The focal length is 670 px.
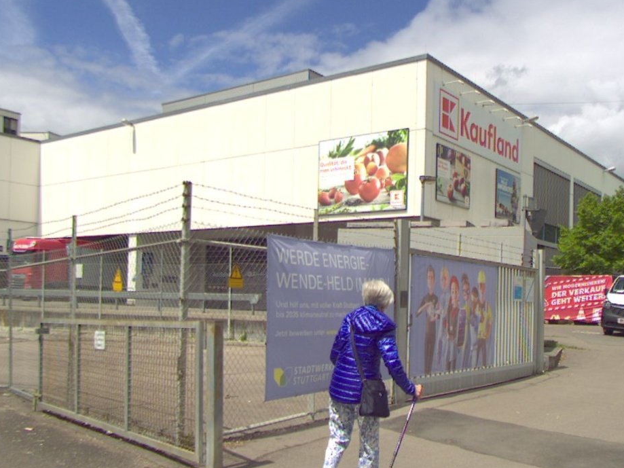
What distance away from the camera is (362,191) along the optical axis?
32.0 m

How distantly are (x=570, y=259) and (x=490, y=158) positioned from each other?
6.86 metres

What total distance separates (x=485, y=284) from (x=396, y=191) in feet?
65.4

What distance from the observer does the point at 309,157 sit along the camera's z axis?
112 feet

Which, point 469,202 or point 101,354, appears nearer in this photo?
point 101,354

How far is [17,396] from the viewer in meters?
9.79

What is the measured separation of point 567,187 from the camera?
151ft

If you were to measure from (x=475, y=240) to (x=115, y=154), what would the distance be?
3439 centimetres

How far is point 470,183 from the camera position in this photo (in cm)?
3348

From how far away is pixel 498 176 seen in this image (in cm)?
3637

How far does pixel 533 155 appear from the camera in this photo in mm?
40622

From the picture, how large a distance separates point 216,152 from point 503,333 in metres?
28.8

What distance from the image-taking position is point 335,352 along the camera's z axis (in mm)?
4790

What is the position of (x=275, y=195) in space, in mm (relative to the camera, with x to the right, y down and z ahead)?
(-1917, -1928, 35477)

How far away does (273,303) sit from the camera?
272 inches

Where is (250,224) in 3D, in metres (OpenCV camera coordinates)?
(-3.33, -0.48, 36.42)

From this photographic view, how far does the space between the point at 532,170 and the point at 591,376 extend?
3008cm

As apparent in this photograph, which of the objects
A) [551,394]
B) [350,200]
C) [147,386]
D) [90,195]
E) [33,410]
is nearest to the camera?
[147,386]

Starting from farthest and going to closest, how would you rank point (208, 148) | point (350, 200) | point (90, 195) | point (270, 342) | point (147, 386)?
point (90, 195) → point (208, 148) → point (350, 200) → point (270, 342) → point (147, 386)

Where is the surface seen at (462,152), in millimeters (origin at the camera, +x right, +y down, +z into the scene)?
(7251, -3741, 32918)

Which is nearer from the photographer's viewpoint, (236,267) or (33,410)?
(236,267)

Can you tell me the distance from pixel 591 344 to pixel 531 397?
7.94 metres

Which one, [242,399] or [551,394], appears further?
[551,394]
